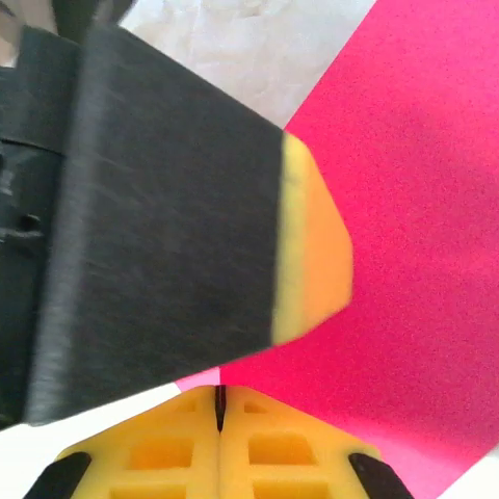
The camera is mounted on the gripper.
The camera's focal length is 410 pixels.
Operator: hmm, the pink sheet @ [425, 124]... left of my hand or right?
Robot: right
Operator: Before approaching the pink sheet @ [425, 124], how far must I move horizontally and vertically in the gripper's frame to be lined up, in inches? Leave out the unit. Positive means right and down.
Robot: (2.5, -2.1)
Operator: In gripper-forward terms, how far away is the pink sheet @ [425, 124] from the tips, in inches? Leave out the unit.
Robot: 2.4
